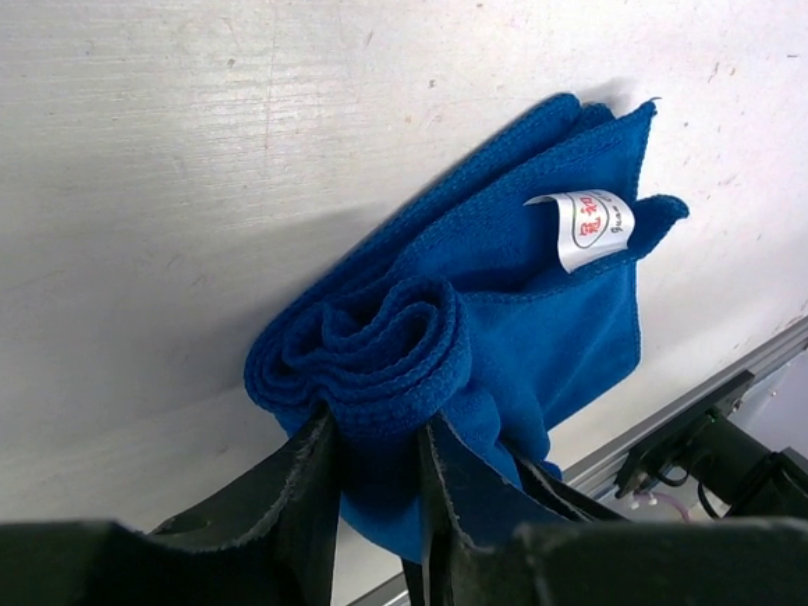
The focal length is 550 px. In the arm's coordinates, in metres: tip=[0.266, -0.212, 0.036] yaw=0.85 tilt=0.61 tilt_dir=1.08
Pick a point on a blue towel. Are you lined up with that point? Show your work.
Blue towel: at (453, 315)
Going straight down, the gripper lands at: (334, 346)
Gap right in the picture: about 0.017 m
Gap up in the picture: about 0.028 m
Picture right, in the arm's axes = (cos(yaw), sin(yaw)) = (cos(0.85), sin(0.85)) = (0.660, 0.751)
Picture up, in the arm's axes = (-sin(yaw), cos(yaw)) = (-0.751, 0.660)
Move = gap right * picture right + gap up * picture up = 0.017 * (0.660, 0.751) + 0.028 * (-0.751, 0.660) = (-0.010, 0.031) m
Target = tip + move = (0.266, -0.212) + (-0.010, 0.031) = (0.256, -0.181) m
Distance to move = sqrt((-0.010)^2 + 0.031^2) = 0.033 m
Lined up (within 0.02 m)? 0.033 >= 0.02, so no
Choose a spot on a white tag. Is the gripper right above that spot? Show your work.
White tag: at (595, 229)
Going straight down, the gripper lands at: (334, 346)
Gap right in the picture: about 0.076 m
Gap up in the picture: about 0.029 m
Picture right, in the arm's axes = (cos(yaw), sin(yaw)) = (cos(0.85), sin(0.85)) = (0.660, 0.751)
Picture up, in the arm's axes = (-sin(yaw), cos(yaw)) = (-0.751, 0.660)
Move = gap right * picture right + gap up * picture up = 0.076 * (0.660, 0.751) + 0.029 * (-0.751, 0.660) = (0.028, 0.076) m
Target = tip + move = (0.266, -0.212) + (0.028, 0.076) = (0.294, -0.136) m
Distance to move = sqrt(0.028^2 + 0.076^2) = 0.081 m
Lined up (within 0.02 m)? 0.081 >= 0.02, so no
